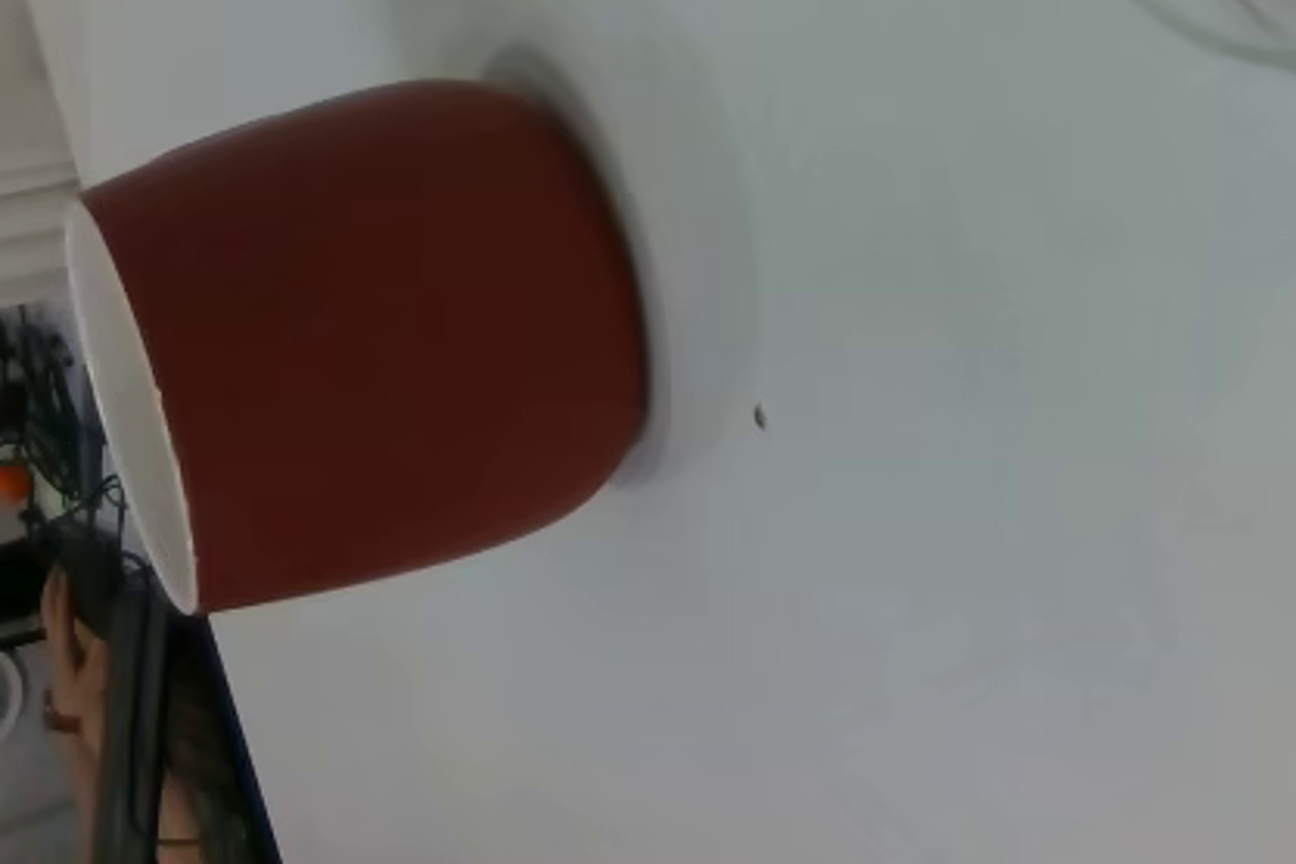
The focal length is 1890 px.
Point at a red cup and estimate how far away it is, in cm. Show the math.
Pixel: (362, 306)
Opposite edges: (301, 113), (430, 564)
Apparent size = √((430 - 301)² + (564 - 113)²) = 469 px
True size ≈ 8.8 cm
Distance = focal length × true size / apparent size = 1890 × 8.8 / 469 = 35.5 cm
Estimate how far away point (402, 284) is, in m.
0.33
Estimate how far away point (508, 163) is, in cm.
35.3
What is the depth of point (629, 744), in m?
0.43
